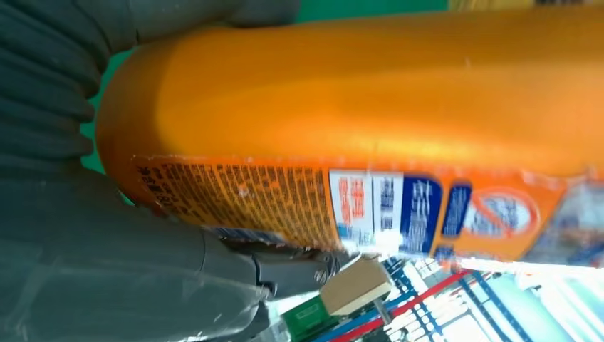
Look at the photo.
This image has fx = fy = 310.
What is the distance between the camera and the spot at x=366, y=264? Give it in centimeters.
110.3 centimetres
